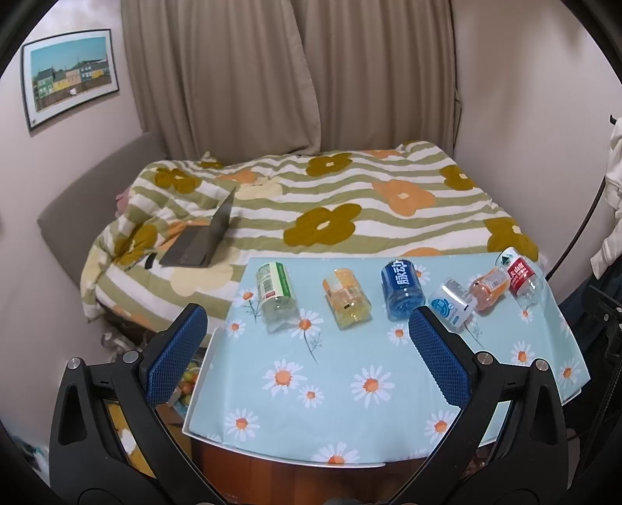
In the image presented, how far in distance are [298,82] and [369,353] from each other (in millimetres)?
1342

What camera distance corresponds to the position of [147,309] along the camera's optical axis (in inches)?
27.85

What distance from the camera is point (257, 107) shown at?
132.6 cm

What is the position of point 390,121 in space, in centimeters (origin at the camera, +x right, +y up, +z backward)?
(54.9, 79.1, -143.5)

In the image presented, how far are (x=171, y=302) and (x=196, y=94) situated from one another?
1346mm

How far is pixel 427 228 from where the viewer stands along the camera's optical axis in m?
0.79

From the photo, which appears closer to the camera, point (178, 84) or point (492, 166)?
point (492, 166)

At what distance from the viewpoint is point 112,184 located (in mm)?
963

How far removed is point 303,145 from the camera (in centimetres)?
145.2

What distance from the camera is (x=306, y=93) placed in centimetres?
119.2

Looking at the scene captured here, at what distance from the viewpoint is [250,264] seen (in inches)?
20.29

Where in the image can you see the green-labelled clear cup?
(275, 297)

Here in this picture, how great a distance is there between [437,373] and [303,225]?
0.85m

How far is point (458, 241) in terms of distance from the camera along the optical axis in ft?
2.09

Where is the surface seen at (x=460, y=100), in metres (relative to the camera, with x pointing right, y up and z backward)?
(0.970, 0.881, -1.127)

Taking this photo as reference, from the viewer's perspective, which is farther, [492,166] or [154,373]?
[492,166]

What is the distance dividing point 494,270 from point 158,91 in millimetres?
1907

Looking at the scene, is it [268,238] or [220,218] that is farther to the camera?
[268,238]
